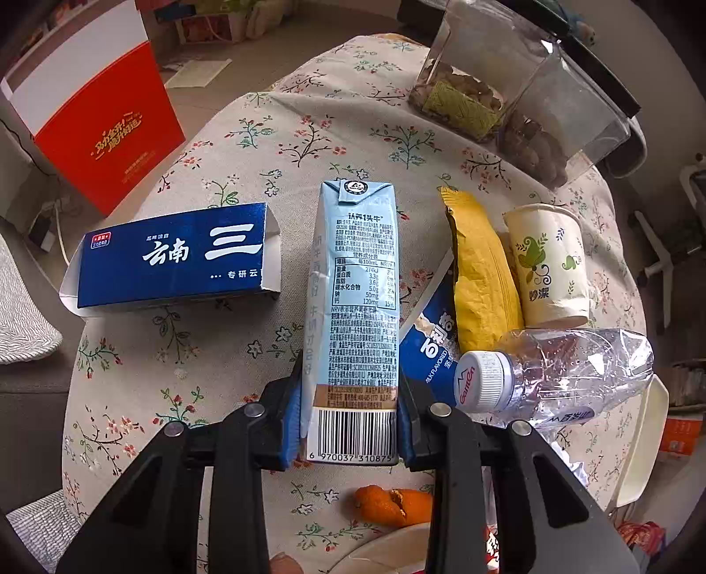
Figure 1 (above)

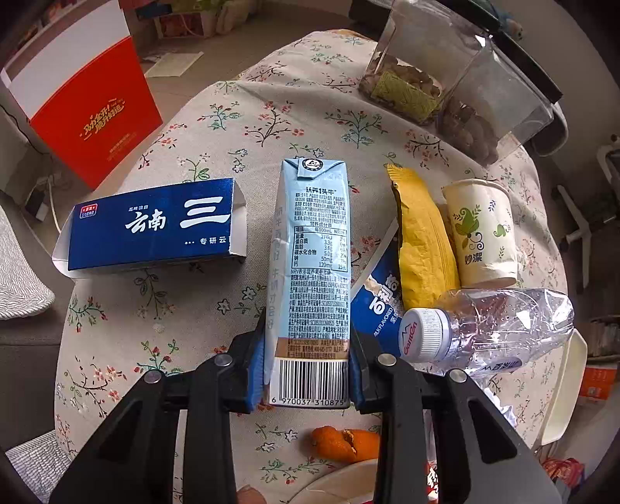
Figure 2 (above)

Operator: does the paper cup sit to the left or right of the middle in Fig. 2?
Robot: right
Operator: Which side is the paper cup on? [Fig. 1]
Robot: right
